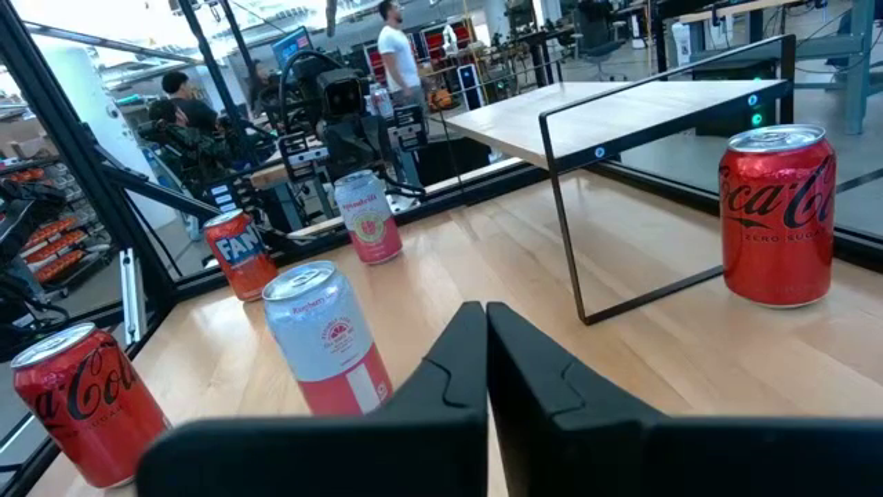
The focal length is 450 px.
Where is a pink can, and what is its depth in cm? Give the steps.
Position in the image: (360, 195)
Edge pixels: (345, 225), (391, 209)
Span in the image = sqrt((391 - 345)^2 + (225 - 209)^2) = 49 px
Physical span ≈ 6.5 cm
Depth = focal length * physical span / span in the image = 450 * 6.5 / 49 = 59.7 cm
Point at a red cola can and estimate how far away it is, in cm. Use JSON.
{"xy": [777, 174], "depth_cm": 28.2}
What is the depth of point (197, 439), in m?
0.036
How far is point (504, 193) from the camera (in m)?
0.746
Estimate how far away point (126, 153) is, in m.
3.921
